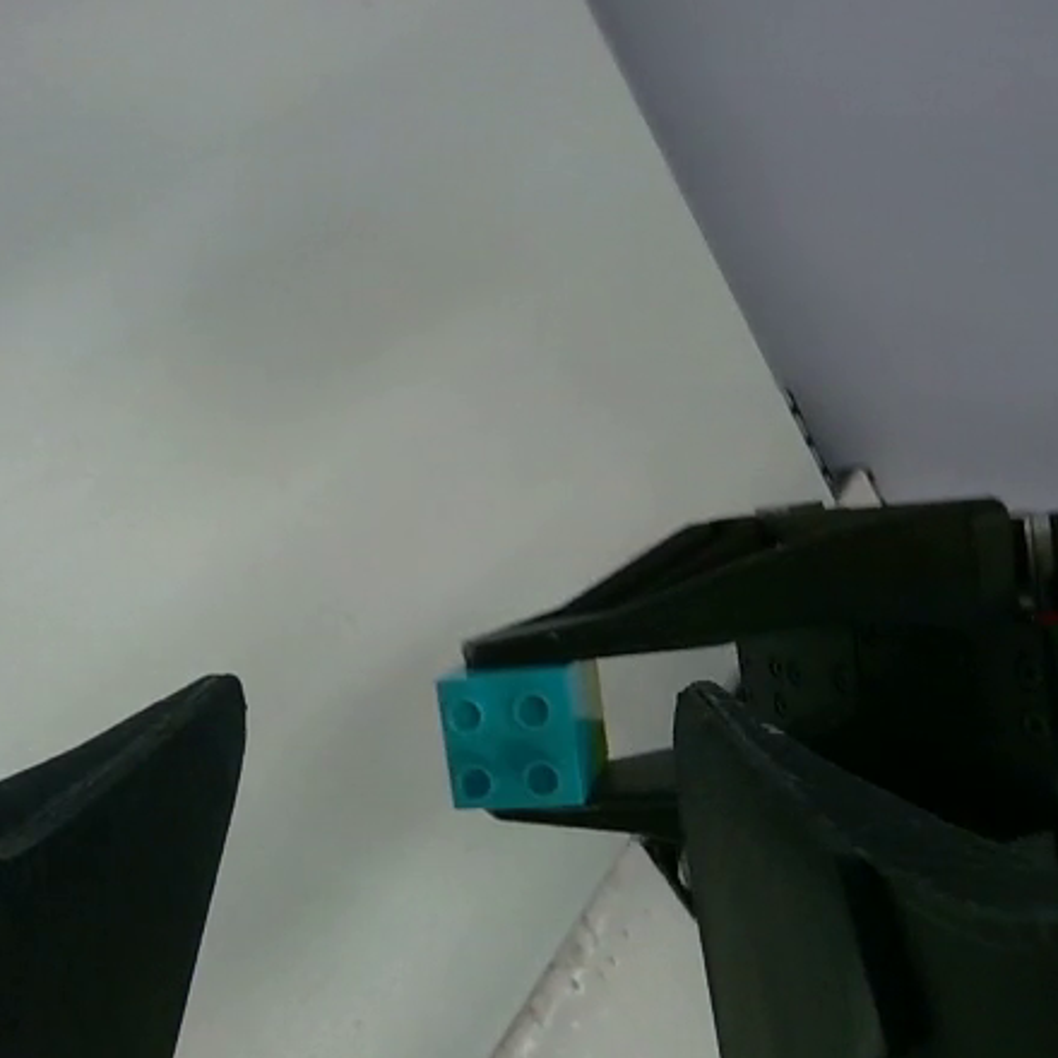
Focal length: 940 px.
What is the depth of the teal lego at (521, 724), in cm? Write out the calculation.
Real size ≈ 3.2 cm
Edges: (517, 670), (528, 809)
Apparent size = √((528 - 517)² + (809 - 670)²) = 139 px
Depth = focal length × real size / apparent size = 940 × 3.2 / 139 = 21.6 cm
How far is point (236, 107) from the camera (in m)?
0.43
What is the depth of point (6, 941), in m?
0.08
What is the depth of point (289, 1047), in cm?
40.6
